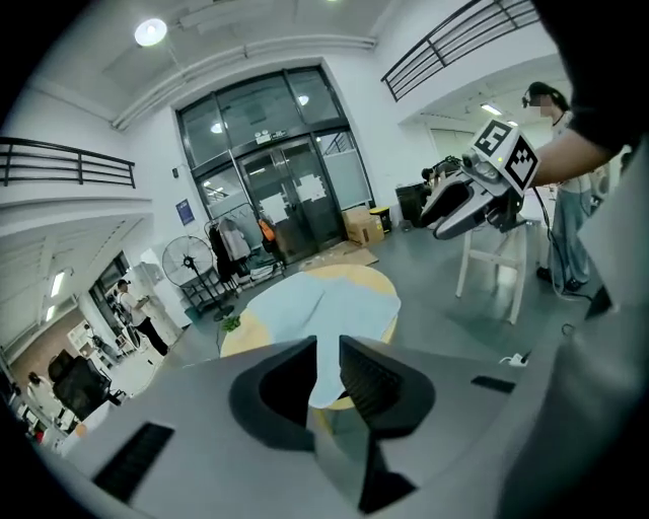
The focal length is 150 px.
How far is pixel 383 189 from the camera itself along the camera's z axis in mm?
2950

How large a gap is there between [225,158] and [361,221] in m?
2.861

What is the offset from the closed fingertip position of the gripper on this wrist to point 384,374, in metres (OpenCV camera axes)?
(0.022, 0.003, -0.047)

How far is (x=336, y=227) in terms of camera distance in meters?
3.274

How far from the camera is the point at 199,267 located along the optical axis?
207.5 centimetres

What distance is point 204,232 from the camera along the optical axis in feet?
7.779

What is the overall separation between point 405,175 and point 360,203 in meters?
1.227

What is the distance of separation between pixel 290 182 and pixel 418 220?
2.583 m

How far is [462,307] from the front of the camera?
0.918 meters

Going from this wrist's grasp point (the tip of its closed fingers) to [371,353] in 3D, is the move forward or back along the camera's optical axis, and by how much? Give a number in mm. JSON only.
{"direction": "back", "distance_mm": 31}

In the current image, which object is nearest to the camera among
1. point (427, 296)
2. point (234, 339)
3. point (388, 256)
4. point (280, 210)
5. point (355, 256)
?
point (234, 339)

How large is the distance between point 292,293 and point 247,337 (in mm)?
230

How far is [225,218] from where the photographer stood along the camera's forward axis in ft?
7.951

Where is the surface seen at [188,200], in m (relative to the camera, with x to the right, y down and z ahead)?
(-2.496, -1.118, 2.127)

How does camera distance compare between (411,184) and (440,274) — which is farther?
(411,184)

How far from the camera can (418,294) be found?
1.258 metres

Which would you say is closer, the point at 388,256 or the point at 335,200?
the point at 388,256

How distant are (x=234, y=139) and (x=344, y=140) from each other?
226.7 cm

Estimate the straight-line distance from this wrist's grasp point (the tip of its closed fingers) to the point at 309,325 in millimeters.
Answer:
308

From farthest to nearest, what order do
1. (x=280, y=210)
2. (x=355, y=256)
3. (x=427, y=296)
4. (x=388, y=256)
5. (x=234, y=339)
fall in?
(x=280, y=210)
(x=355, y=256)
(x=388, y=256)
(x=427, y=296)
(x=234, y=339)

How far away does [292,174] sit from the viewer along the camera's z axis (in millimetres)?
2768

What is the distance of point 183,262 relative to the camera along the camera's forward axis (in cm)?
185.0

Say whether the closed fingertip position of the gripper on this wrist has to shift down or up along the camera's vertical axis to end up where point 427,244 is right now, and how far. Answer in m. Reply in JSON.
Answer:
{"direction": "up", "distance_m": 0.291}

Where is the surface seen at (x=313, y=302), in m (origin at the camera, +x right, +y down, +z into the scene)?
(-0.035, 0.135, 0.485)

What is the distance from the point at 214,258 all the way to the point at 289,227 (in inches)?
62.48

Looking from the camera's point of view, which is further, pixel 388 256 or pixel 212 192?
pixel 212 192

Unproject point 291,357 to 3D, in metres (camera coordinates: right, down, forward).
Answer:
(-0.019, 0.056, 0.079)
